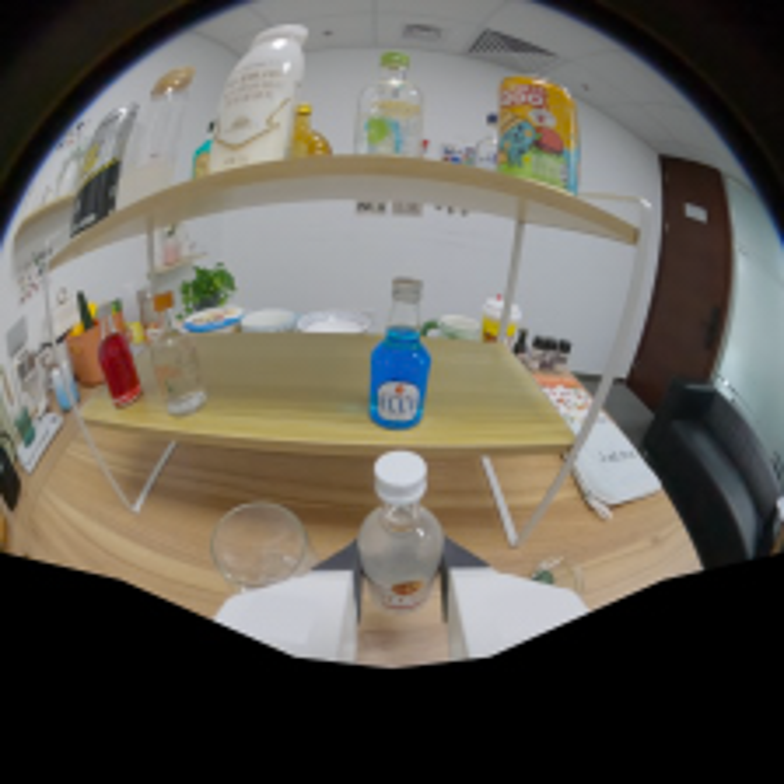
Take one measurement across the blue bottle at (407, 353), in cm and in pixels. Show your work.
True span ≈ 3.5 cm
Edge pixels: (372, 351), (428, 355)
Span in the image = √((428 - 372)² + (355 - 351)²) = 56 px
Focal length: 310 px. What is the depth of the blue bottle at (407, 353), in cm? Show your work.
Distance = focal length × true span / span in the image = 310 × 3.5 / 56 = 19.4 cm
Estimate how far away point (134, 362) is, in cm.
20.8
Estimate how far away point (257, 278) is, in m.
1.816
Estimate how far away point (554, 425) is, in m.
0.229
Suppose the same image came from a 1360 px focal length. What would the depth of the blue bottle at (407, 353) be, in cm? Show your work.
Distance = focal length × true span / span in the image = 1360 × 3.5 / 56 = 85.0 cm
